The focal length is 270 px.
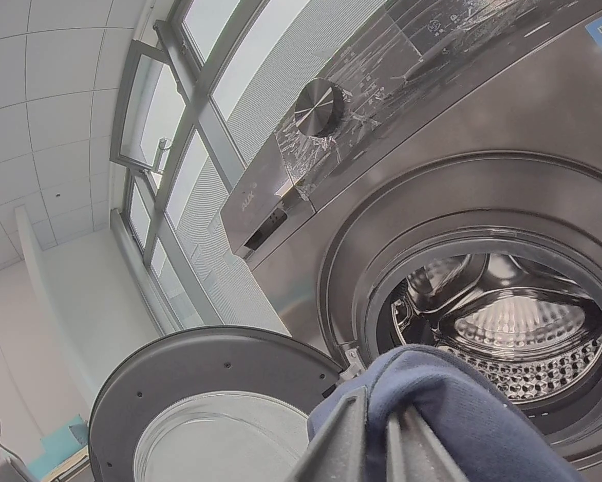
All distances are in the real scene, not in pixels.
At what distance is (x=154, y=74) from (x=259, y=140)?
4.774ft

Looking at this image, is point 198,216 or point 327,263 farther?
point 198,216

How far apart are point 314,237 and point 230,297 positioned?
83.75 inches

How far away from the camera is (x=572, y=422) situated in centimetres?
16.1

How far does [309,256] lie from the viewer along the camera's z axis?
0.351 m

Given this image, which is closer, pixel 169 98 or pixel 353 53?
pixel 353 53

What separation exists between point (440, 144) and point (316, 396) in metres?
0.342

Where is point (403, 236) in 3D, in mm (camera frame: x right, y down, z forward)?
(103, -5, 256)

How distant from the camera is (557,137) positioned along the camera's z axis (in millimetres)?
128

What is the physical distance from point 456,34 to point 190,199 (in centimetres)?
235.6

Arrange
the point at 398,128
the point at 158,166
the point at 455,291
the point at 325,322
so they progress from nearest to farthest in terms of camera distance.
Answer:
1. the point at 398,128
2. the point at 325,322
3. the point at 455,291
4. the point at 158,166

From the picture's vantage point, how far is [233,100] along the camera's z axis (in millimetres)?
1561

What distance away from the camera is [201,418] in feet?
0.987

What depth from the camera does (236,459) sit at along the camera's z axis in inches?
10.64

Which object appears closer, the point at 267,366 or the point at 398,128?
the point at 398,128

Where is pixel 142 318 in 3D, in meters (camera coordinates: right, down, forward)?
(-2.239, 1.023, 3.494)

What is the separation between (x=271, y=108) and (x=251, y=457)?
1456 mm

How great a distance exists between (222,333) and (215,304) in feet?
7.992

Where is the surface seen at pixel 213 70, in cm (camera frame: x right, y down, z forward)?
(-59.9, -107.2, 155.7)

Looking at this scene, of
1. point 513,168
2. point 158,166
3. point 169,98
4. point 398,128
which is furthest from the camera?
point 158,166

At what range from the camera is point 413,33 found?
172 mm

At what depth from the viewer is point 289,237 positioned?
0.362 meters

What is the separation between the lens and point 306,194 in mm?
312
